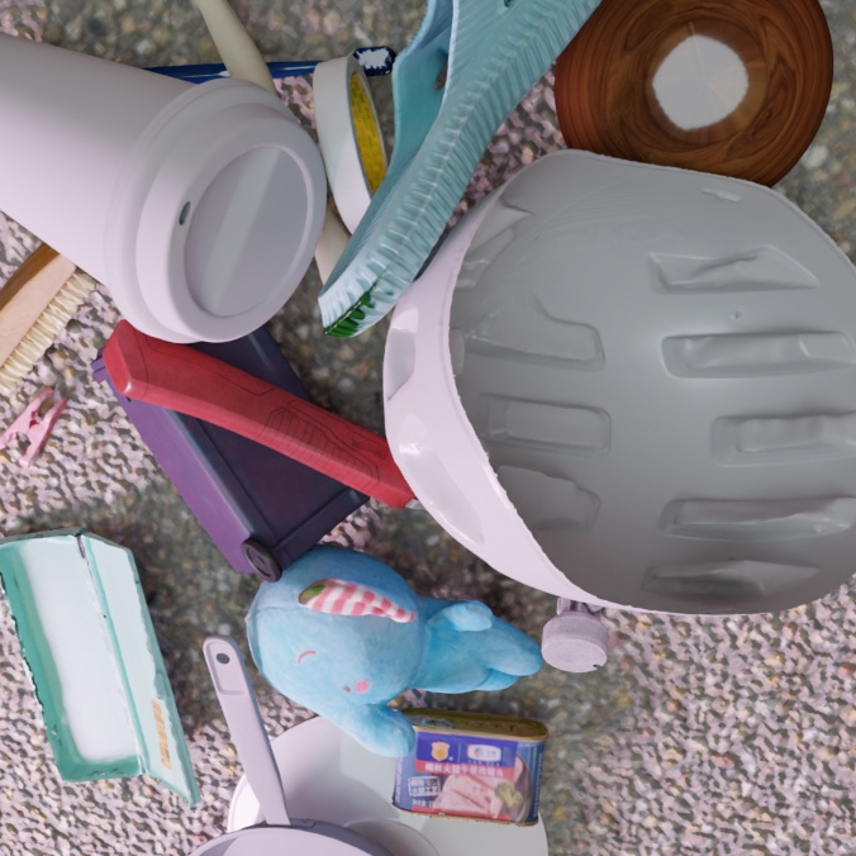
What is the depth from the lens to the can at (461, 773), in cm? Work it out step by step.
Opposite edges: (396, 764), (540, 780)
True size across the line of sight ≈ 9.4 cm
Size in pixels = √((540 - 396)² + (780 - 764)²) = 145 px
Focal length ≈ 1160 px
Depth = focal length · true size / size in pixels = 1160 · 9.4 / 145 = 75.2 cm
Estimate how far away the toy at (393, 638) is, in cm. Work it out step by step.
Opposite edges: (305, 554), (509, 687)
True size across the line of sight ≈ 14.7 cm
Size in pixels = √((509 - 305)² + (687 - 554)²) = 244 px
Depth = focal length · true size / size in pixels = 1160 · 14.7 / 244 = 69.9 cm
